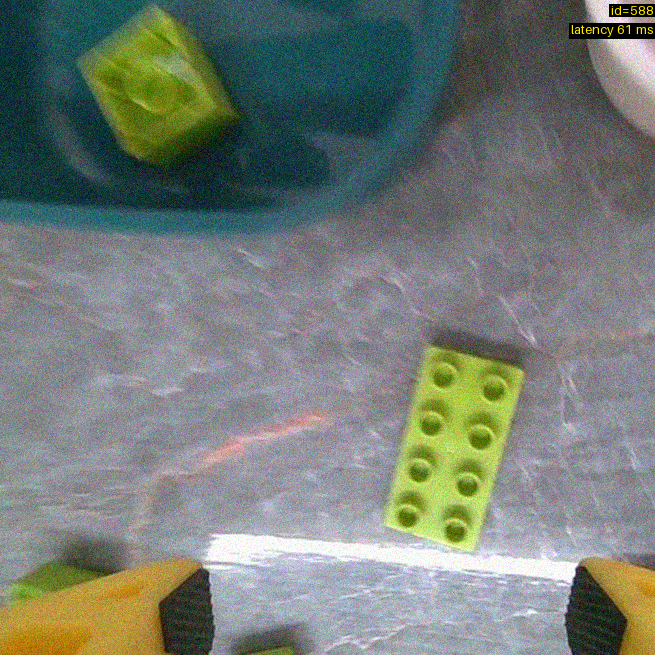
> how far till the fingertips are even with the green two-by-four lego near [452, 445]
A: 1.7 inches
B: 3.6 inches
B
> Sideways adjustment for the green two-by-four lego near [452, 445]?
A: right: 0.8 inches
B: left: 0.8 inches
A
